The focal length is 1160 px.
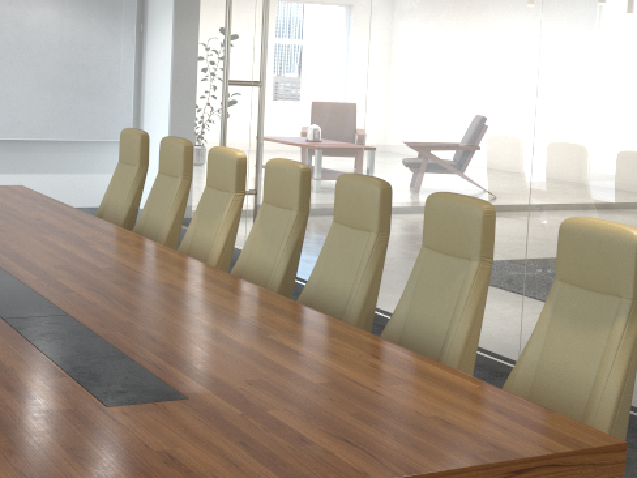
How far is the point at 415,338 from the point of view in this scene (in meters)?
5.07

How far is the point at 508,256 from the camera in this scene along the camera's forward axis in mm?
7474

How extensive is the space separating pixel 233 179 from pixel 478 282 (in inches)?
95.7

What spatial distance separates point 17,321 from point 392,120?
464cm

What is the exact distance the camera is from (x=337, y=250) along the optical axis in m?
5.78

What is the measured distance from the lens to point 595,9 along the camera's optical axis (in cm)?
669

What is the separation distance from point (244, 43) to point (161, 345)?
22.6 ft

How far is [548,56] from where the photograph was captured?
23.2 ft

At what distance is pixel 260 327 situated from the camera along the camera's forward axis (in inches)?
180

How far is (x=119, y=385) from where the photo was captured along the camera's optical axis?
3.67 m

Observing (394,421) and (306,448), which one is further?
(394,421)

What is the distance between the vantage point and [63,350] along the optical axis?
407 cm

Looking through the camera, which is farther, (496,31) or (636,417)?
(496,31)

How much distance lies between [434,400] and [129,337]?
123cm

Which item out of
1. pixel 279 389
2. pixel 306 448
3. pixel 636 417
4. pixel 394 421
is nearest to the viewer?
pixel 306 448

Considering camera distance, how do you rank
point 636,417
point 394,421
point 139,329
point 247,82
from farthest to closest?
point 247,82
point 636,417
point 139,329
point 394,421

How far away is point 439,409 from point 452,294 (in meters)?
1.38

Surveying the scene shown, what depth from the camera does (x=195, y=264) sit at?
5891 mm

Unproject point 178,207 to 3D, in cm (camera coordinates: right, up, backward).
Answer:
(-92, 21, -759)

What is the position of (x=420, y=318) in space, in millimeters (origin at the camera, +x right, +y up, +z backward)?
(446, -342, -5078)

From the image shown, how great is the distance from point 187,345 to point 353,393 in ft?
2.56

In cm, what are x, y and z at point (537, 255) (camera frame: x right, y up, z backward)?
(136, -10, -723)

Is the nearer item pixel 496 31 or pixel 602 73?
pixel 602 73
